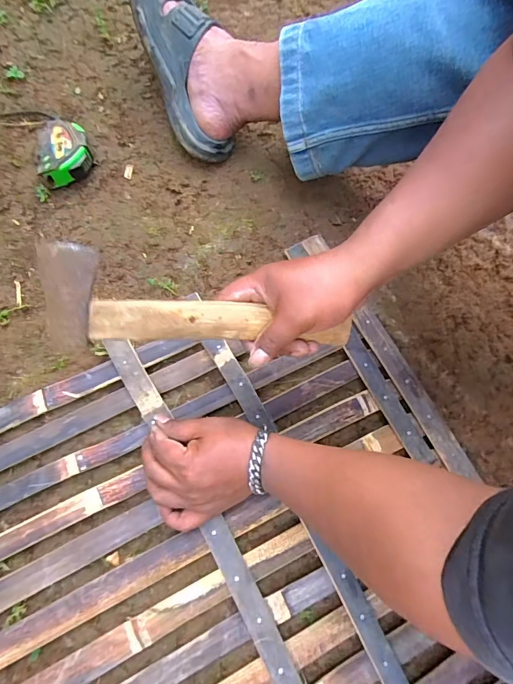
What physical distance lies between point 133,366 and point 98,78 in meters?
0.463

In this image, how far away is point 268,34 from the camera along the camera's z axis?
684 millimetres

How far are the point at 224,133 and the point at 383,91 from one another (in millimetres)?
219

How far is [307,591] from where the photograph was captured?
1.382ft

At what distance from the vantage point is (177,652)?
0.392 meters

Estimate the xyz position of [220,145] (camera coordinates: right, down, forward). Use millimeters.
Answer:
(-50, -268, 554)

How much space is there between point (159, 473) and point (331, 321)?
21.8cm

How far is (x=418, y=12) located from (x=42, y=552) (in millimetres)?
636

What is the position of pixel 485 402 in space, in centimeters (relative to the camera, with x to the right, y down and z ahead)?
(28.2, 7.5, 51.8)

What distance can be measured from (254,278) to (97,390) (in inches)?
9.26

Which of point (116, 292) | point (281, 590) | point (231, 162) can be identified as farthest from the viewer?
point (231, 162)

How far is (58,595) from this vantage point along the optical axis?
1.324 ft

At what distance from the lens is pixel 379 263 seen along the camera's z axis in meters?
0.335

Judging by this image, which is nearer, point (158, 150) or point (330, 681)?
point (330, 681)

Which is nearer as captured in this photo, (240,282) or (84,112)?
(240,282)

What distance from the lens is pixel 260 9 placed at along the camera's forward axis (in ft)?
2.245

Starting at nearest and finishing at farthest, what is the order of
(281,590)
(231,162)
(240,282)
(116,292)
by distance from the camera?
(240,282)
(281,590)
(116,292)
(231,162)

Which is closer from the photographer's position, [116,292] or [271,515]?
[271,515]

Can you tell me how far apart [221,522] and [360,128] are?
0.447m

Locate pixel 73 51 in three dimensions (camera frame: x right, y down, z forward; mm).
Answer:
(-285, -453, 621)

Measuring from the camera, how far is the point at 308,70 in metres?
0.443

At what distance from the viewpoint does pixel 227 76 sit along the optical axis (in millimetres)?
510

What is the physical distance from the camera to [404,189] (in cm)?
32.4
